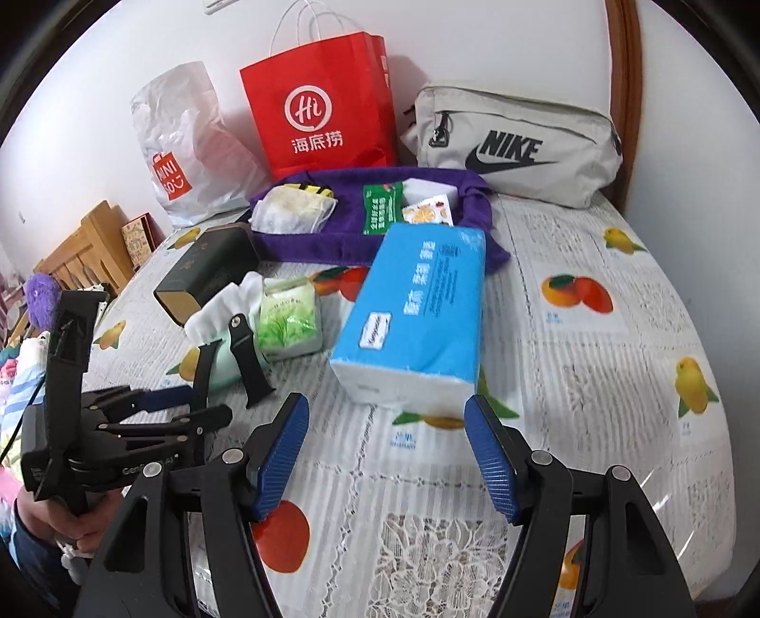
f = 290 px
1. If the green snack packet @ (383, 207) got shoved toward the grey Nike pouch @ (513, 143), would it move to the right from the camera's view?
yes
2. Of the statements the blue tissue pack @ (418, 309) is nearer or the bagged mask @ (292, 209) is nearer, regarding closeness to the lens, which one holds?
the blue tissue pack is nearer
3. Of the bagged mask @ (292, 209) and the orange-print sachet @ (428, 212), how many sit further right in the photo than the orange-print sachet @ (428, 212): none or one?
none
